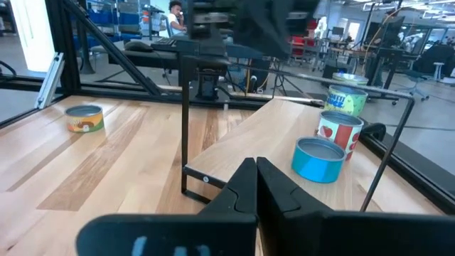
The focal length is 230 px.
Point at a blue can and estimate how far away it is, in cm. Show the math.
Pixel: (318, 159)
Endpoints: (294, 151), (341, 167)
Apparent size = √((341 − 294)² + (167 − 151)²) = 50 px
Real size ≈ 6.0 cm
Distance = focal length × real size ÷ apparent size = 230 × 6.0 ÷ 50 = 27.6 cm
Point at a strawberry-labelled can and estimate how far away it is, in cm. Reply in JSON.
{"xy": [338, 131], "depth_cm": 33.2}
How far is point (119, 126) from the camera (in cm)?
47.7
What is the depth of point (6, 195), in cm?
27.7
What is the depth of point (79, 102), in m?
0.58
